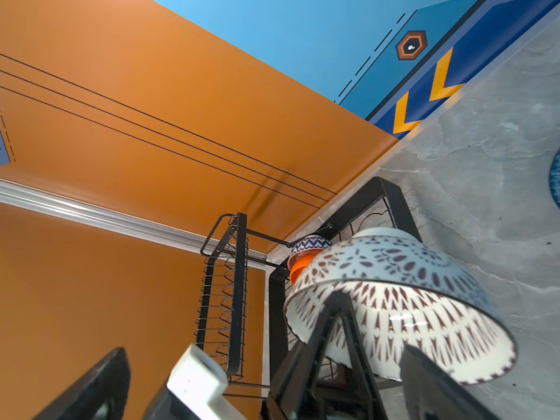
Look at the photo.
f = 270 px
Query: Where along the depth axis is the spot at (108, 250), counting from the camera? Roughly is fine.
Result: approximately 774 millimeters
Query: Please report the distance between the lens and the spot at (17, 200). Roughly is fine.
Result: approximately 698 millimeters
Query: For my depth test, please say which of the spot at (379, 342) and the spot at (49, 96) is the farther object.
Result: the spot at (49, 96)
